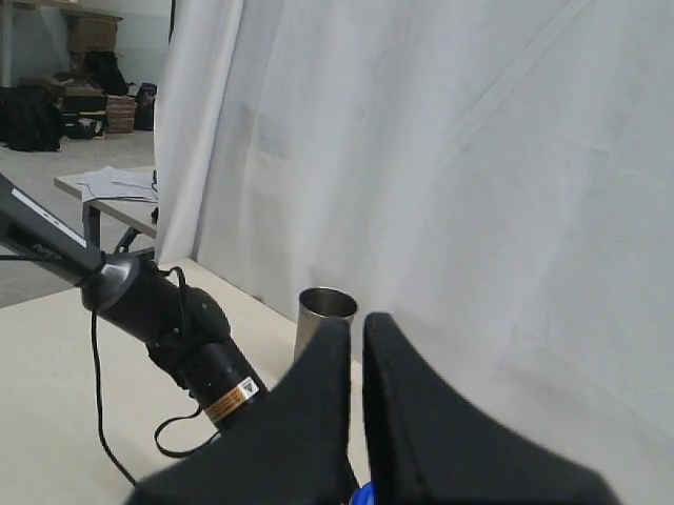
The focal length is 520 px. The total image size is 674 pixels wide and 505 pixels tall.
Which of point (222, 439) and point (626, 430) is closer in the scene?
point (222, 439)

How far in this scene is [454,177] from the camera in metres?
0.736

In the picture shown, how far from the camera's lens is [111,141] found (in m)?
4.745

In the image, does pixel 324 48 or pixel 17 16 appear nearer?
pixel 324 48

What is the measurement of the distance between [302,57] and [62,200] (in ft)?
9.743

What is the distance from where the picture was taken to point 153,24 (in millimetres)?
5342

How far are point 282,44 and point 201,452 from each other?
860 mm

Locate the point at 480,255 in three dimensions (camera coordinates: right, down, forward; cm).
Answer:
(20.5, 3.4, 73.5)

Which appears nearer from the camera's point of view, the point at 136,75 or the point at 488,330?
the point at 488,330

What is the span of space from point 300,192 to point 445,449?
84.4 centimetres

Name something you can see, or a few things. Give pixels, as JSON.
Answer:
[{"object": "cup", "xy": [321, 312]}]

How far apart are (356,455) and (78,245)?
0.461m

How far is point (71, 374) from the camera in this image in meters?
0.735

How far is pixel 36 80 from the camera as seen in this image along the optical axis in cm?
461.9

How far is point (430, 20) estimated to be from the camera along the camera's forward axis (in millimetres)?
711

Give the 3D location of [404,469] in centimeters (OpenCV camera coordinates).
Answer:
(0.8, 2.6, 5.8)

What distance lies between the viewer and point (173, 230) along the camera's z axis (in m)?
1.071

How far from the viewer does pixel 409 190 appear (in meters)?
0.782
